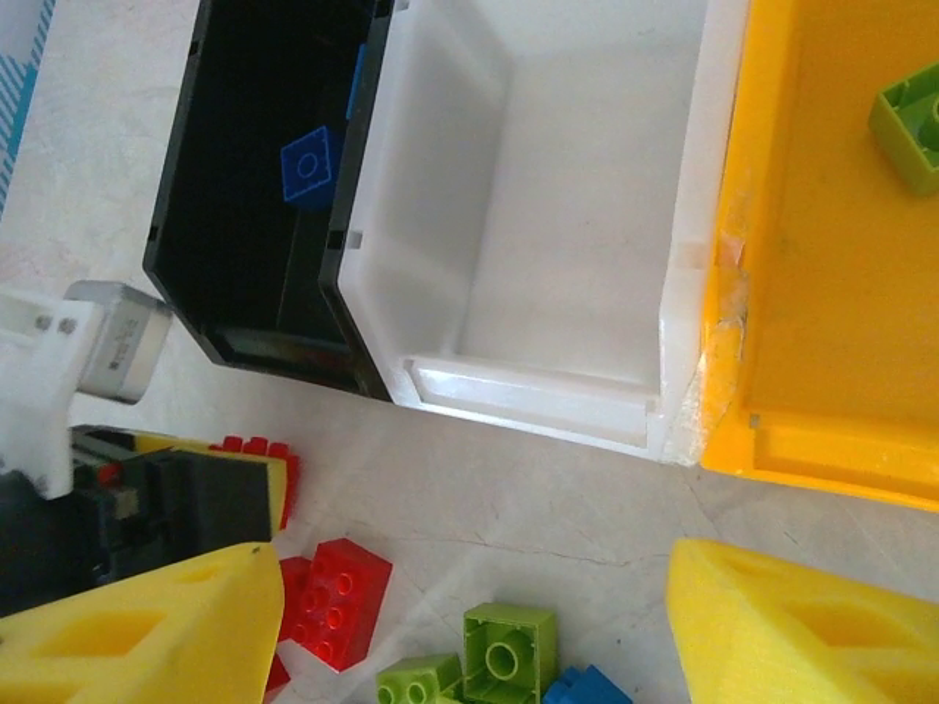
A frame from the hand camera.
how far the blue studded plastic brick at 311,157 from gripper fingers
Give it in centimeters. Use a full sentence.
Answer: The distance from the fingertips to the blue studded plastic brick at 311,157 is 25.7 centimeters.
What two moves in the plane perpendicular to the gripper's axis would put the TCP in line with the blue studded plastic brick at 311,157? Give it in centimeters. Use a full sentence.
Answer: To line the gripper up with the blue studded plastic brick at 311,157 in its own frame, it should move 8.0 centimeters left and 3.3 centimeters up.
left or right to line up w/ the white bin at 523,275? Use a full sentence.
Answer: From the hand's current position, the white bin at 523,275 is to the right.
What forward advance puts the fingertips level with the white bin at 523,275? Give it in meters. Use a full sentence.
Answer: The fingertips would come level with the white bin at 523,275 after a forward move of 0.176 meters.
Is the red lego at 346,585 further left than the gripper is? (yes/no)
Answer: yes
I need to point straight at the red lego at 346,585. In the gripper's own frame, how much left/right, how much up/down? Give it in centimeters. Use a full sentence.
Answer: To center the red lego at 346,585 on the tool axis, the gripper moves 5.4 centimeters left and 13.4 centimeters down.
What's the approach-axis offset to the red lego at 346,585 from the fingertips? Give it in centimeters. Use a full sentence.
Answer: The fingertips would come level with the red lego at 346,585 after a forward move of 11.7 centimeters.
